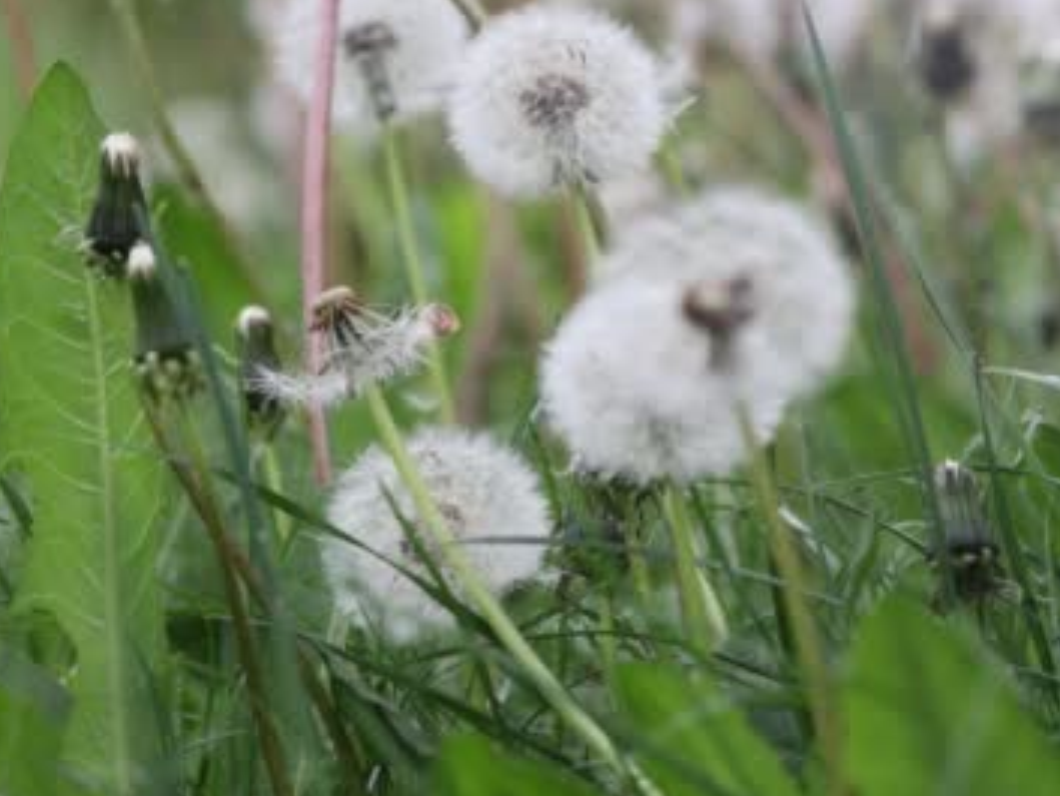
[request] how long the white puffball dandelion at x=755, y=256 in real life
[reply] 0.041 metres
